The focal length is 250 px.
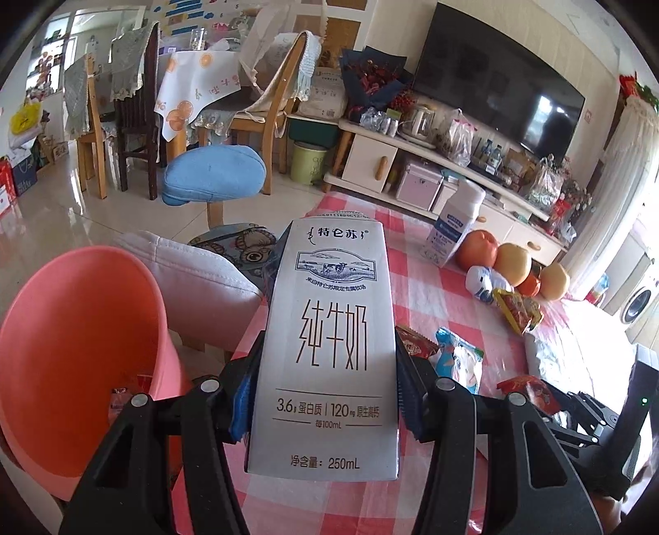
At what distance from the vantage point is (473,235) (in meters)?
0.365

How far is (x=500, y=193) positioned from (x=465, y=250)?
1.248 meters

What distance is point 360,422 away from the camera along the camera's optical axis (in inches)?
3.08

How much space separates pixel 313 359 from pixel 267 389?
21 millimetres

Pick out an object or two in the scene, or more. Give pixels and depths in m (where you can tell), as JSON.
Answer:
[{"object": "desk", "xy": [412, 264], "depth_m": 0.361}, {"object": "pink bin", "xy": [78, 329]}]

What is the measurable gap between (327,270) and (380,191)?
54.38 inches

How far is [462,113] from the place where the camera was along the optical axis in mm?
1190

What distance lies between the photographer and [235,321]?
255 mm

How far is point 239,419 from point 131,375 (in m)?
0.265

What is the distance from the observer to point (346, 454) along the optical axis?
0.233 feet

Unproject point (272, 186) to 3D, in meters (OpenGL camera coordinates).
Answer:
(-0.349, 0.510, -1.421)

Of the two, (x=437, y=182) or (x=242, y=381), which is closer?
(x=242, y=381)

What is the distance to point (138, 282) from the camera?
0.557ft

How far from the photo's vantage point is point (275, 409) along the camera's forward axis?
0.257 ft

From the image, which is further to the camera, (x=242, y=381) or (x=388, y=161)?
(x=388, y=161)

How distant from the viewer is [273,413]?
77 millimetres

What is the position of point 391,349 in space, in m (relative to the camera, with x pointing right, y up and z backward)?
(0.024, -0.030, -0.095)
